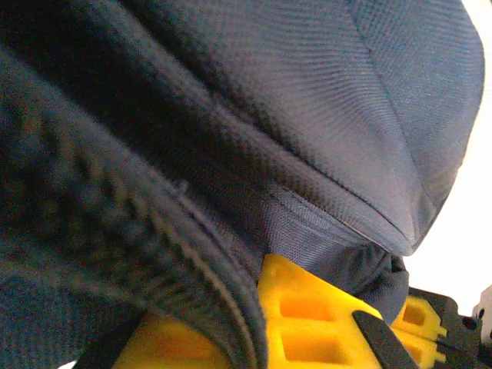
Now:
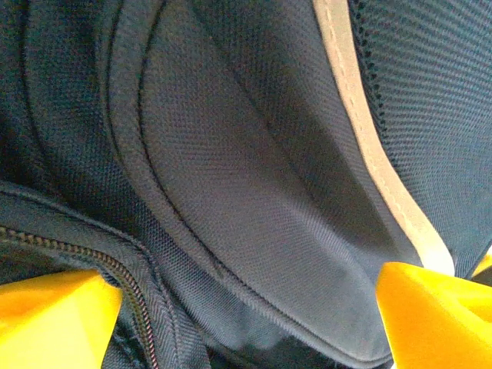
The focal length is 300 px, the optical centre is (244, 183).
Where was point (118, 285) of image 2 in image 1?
moved
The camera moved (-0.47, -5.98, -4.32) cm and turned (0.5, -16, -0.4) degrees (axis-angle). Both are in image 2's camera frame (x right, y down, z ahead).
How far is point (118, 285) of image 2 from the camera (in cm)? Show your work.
Match in image 1: it moved, so can't triangulate
Depth by eye ≈ 8.6 cm
